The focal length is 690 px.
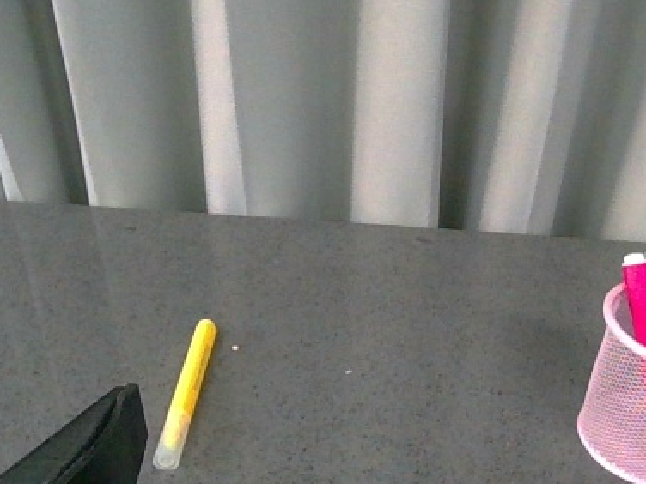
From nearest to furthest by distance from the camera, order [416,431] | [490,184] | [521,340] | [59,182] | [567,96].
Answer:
[416,431]
[521,340]
[567,96]
[490,184]
[59,182]

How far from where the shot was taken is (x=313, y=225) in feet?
2.254

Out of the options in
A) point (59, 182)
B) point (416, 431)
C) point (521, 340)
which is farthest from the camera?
point (59, 182)

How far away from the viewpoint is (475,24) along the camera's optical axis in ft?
1.986

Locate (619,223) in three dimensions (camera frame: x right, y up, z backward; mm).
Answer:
(295, 18, -670)

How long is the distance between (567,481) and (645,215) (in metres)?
0.346

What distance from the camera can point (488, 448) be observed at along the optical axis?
16.50 inches

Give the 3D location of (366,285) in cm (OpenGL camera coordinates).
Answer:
(3.8, -3.8, -58.6)

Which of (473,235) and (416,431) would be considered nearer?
(416,431)

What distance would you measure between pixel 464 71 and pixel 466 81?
1.0 centimetres

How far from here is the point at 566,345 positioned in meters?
0.513

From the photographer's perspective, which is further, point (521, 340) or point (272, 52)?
point (272, 52)

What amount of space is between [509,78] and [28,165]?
0.469 meters

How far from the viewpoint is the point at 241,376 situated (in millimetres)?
479

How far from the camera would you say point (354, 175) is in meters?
0.678

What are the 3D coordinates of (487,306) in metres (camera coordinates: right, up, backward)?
(0.136, -0.053, -0.561)

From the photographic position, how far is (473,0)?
0.594 m

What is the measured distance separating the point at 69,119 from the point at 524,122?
0.435 meters

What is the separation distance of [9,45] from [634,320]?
56.8cm

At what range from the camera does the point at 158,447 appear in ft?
1.355

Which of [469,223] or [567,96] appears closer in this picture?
[567,96]

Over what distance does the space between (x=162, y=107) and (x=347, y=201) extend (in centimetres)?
20.5

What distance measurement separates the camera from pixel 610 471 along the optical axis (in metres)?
0.402
